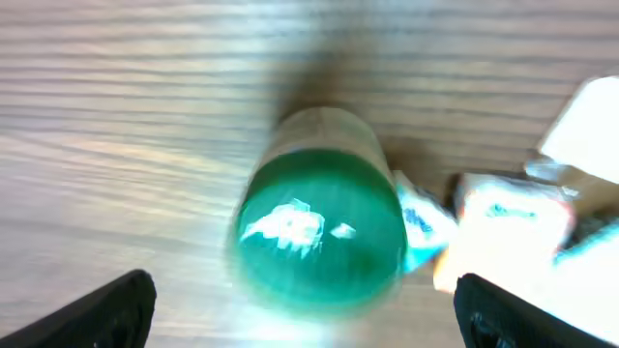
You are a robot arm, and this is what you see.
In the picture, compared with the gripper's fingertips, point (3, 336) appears lower.
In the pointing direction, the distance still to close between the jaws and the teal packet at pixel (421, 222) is 77 millimetres.
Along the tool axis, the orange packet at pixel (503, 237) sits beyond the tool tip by 72 millimetres.
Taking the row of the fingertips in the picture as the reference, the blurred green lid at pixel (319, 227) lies above it.
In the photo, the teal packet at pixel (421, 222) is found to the right of the gripper.
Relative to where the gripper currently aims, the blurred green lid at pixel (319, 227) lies 5 millimetres right and 6 millimetres up.
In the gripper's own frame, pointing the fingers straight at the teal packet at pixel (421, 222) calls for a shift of 64 millimetres right and 28 millimetres down.
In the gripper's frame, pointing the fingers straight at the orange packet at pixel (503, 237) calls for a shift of 109 millimetres right and 34 millimetres down.
